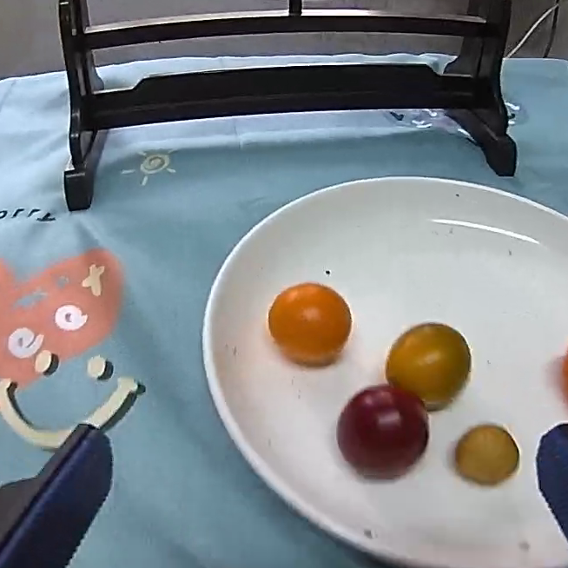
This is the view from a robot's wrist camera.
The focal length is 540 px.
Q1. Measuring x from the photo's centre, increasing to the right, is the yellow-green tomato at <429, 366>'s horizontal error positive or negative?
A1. positive

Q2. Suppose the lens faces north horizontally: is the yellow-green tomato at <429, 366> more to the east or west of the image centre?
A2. east

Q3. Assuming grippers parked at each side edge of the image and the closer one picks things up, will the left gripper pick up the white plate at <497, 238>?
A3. no

